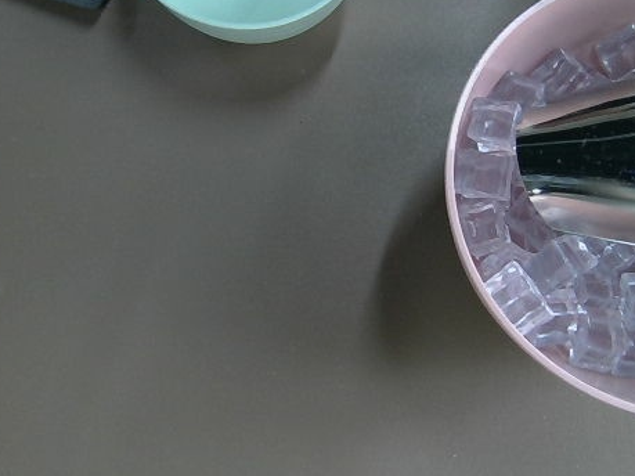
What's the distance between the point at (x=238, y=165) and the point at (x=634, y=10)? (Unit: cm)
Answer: 22.2 cm.
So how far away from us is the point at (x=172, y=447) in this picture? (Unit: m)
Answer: 0.344 m.
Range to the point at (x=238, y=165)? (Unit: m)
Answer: 0.371 m.
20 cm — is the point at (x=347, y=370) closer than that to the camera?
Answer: No.
